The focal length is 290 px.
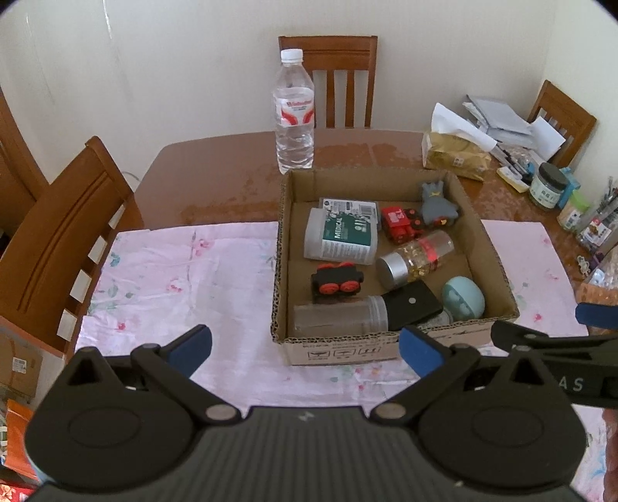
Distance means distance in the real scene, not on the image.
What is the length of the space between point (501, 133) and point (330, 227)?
3.397ft

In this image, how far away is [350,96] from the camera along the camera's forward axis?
1054 mm

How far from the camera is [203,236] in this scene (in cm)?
40.8

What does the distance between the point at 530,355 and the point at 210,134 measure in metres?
1.426

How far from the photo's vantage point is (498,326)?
15.0 cm

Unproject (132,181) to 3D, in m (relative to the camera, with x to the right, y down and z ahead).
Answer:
(-1.006, -0.455, 1.409)

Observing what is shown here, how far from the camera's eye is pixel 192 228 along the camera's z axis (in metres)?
0.417

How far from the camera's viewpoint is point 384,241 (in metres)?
0.378

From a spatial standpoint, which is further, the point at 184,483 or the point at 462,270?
the point at 462,270

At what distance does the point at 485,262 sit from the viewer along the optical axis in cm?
30.3

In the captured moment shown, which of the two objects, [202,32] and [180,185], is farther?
[202,32]

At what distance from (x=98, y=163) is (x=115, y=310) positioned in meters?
0.309

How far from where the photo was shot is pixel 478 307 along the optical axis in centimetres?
28.8

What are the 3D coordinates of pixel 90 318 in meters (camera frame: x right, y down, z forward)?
(-0.312, 0.086, 0.326)

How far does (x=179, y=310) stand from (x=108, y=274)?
0.526ft

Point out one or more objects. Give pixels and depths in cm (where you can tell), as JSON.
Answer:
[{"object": "pale blue ball", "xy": [463, 299], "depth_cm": 29.4}, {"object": "red toy truck", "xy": [399, 224], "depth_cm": 36.0}, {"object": "pill bottle", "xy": [417, 256], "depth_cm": 30.3}, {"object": "water bottle", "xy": [293, 116]}, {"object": "white medical bottle", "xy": [340, 239], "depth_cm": 32.0}, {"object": "clear tube", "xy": [340, 318]}]

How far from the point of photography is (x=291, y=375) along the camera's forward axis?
29.0 cm

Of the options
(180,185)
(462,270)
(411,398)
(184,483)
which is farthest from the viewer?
(180,185)
